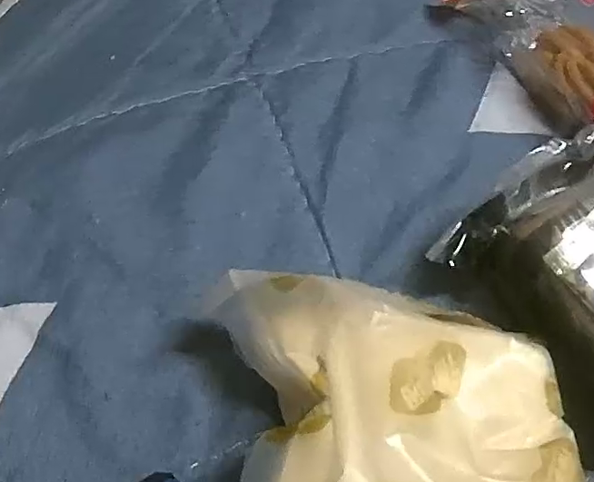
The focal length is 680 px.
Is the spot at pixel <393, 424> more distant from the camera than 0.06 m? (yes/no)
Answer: Yes
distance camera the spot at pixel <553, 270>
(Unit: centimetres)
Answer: It's about 15.6 cm away.
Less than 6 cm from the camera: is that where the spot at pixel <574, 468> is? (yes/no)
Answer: No
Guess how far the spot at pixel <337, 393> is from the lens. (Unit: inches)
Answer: 5.2 in from the camera.
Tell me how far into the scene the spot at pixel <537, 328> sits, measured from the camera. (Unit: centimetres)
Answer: 16.2 cm or so.
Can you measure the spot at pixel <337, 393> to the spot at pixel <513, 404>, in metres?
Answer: They're about 0.041 m apart.
